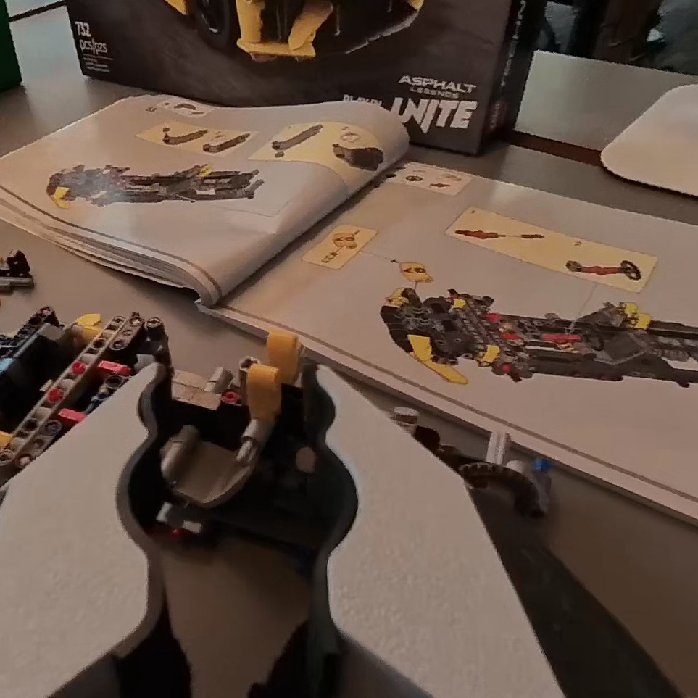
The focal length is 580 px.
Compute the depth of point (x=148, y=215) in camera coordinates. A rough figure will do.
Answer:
0.35 m
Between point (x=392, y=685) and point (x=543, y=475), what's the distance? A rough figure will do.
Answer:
0.16 m
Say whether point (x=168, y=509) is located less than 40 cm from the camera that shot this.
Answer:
yes
